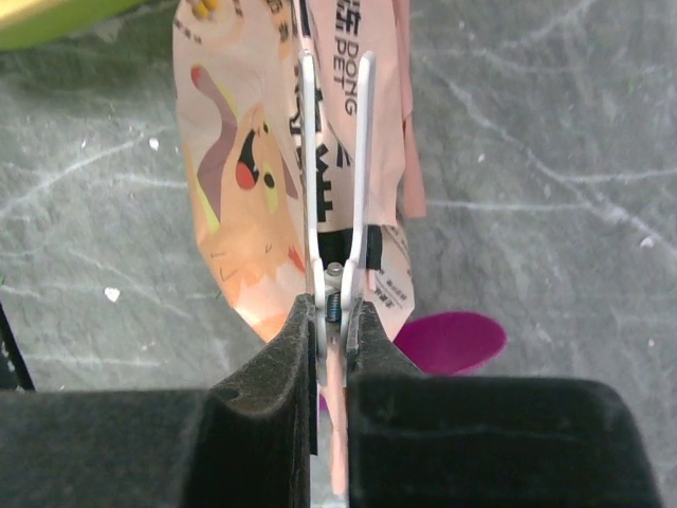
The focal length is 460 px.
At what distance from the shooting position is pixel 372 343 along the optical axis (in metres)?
0.10

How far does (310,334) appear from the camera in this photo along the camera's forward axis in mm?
118

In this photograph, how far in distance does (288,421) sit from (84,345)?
1.007 feet

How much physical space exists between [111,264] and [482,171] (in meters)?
0.27

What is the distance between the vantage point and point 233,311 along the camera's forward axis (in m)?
0.33

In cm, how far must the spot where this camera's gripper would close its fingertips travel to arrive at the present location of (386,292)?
9.6

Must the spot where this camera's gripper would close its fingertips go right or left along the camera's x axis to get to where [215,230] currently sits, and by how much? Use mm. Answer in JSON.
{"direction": "left", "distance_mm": 68}

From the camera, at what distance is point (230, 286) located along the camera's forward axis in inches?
9.04

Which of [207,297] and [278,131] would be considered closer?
[278,131]

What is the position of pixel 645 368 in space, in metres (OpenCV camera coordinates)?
(0.234, 0.087, 0.336)

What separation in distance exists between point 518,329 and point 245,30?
266 mm

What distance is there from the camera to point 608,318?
0.33 m

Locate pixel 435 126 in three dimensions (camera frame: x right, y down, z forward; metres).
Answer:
(0.068, -0.090, 0.319)

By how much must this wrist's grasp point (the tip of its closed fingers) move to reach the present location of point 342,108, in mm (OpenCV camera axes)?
(0, -78, 41)

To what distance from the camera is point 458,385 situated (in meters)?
0.03

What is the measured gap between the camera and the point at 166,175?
1.044 feet

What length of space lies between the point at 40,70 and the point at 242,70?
18.7cm

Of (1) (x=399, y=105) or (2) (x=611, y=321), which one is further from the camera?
(2) (x=611, y=321)

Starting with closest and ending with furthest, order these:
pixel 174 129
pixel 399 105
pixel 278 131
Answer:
pixel 278 131 < pixel 399 105 < pixel 174 129

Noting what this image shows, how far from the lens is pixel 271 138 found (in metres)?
0.22

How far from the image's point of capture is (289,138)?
202mm

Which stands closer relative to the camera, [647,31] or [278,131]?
[278,131]

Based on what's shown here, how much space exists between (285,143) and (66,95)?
198mm

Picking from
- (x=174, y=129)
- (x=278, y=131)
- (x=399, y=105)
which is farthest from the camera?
(x=174, y=129)

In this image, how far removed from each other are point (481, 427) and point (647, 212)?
37.0cm

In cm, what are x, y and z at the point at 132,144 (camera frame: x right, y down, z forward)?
(-13.9, -7.4, 31.6)

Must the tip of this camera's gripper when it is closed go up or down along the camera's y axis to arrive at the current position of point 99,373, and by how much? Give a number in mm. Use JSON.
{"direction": "down", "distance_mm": 65}
